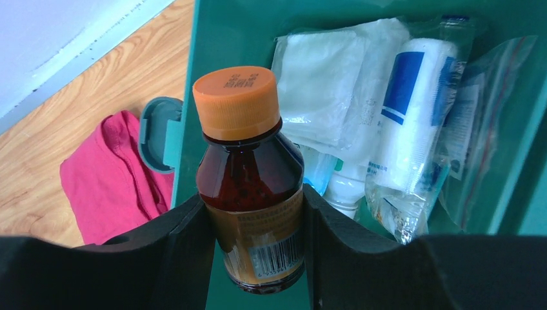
**Question:** Need depth of the brown bottle at (251, 174) from the camera.
**Answer:** 9.7 cm

**Question:** ok so the spot at (387, 154) and the spot at (522, 21), which one is further away from the camera in this shot
**Answer:** the spot at (387, 154)

**Question:** how far away is the blue-labelled roll at (413, 110) from the camera in this shot
**Answer:** 14.9 cm

**Question:** Estimate depth: the spot at (209, 64).
**Answer:** 16.3 cm

**Question:** Estimate how far from the lens the spot at (298, 35) is.
**Answer:** 21.2 cm

**Question:** the camera and the spot at (232, 227) more than 6 cm apart?
**Answer:** yes

